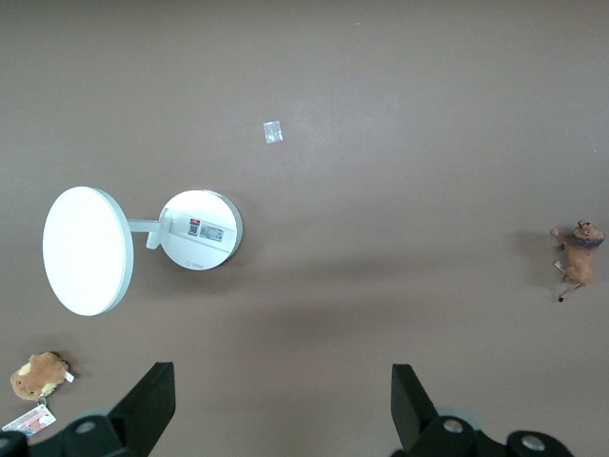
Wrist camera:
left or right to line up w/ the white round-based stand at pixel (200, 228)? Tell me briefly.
Confirmed: left.
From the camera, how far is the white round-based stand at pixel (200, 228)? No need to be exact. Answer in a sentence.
Its depth is about 53 cm.
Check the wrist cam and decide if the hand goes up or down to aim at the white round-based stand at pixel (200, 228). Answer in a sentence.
Shift up, then it points at the white round-based stand at pixel (200, 228).
